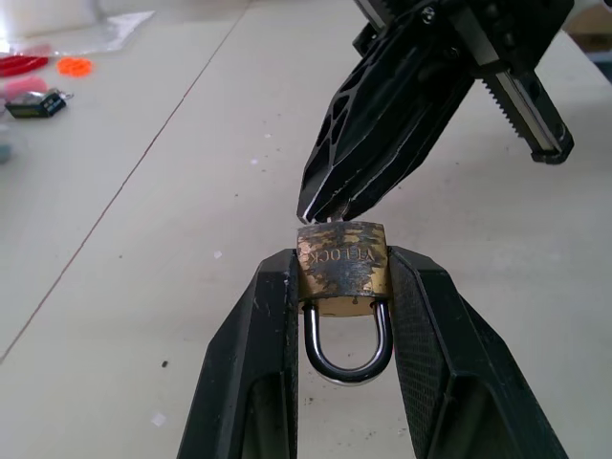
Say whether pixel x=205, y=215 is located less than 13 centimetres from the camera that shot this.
no
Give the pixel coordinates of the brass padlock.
x=342, y=268
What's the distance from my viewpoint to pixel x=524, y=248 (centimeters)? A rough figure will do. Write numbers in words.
twenty-one centimetres
